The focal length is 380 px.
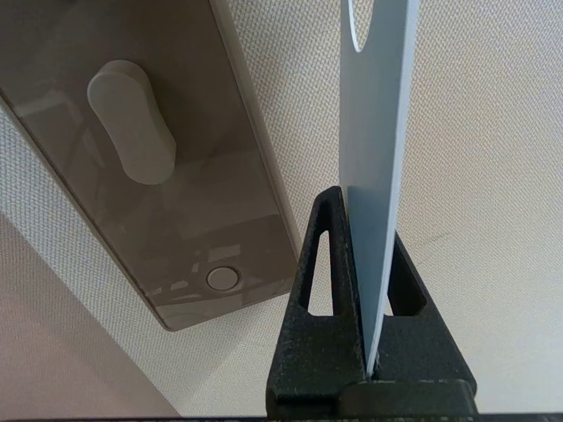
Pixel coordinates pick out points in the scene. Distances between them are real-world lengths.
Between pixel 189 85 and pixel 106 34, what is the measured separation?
0.089 feet

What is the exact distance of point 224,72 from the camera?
0.424 ft

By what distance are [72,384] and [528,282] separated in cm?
38.9

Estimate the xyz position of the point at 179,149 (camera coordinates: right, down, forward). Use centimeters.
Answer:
(-3.7, -2.2, 14.1)

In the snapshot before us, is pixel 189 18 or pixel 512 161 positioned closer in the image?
pixel 189 18

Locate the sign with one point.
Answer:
(372, 146)

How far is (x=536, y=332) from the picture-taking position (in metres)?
0.328

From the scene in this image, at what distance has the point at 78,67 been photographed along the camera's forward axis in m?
0.123

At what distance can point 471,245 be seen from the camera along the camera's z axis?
0.876 feet

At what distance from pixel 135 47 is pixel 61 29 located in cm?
2.0

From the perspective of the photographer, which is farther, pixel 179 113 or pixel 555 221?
pixel 555 221

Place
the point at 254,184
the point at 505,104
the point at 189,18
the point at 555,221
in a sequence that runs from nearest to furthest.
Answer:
the point at 189,18, the point at 254,184, the point at 505,104, the point at 555,221

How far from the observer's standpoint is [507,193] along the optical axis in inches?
9.62

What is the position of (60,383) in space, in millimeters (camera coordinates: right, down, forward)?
(-182, 142, 324)

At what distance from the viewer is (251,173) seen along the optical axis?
0.496 ft

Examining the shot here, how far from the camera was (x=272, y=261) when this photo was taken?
177mm

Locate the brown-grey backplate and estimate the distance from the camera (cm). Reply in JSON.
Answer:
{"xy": [169, 193], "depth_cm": 15.1}

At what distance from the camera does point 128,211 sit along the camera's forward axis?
15.3cm

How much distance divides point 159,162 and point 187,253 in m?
0.052
